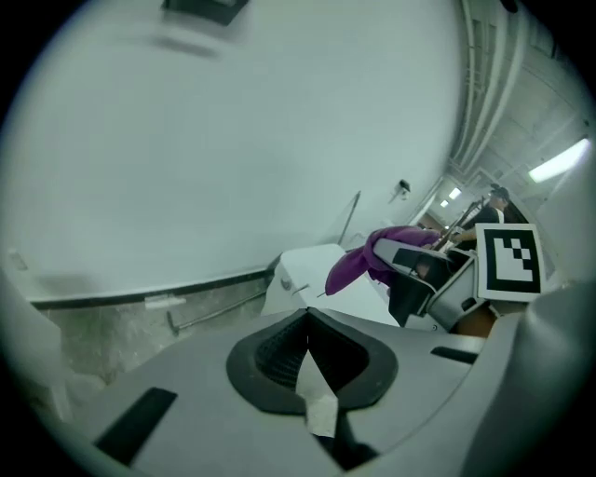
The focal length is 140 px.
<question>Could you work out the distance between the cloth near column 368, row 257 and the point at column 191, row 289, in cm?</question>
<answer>Roughly 82.3 centimetres</answer>
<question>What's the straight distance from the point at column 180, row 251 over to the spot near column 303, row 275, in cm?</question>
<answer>Roughly 48.9 centimetres</answer>
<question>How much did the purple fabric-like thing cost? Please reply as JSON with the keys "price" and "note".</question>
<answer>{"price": null, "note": "The price can't be told from the photo."}</answer>
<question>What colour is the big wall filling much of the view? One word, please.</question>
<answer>White</answer>
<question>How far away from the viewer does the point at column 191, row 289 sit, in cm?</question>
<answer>Roughly 59.6 centimetres</answer>
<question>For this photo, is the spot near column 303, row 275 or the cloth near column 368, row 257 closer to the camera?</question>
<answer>The cloth</answer>
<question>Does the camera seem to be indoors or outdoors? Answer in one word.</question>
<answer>Indoors</answer>
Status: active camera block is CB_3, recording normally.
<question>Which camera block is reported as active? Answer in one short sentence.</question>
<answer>The active camera block is CB_3.</answer>
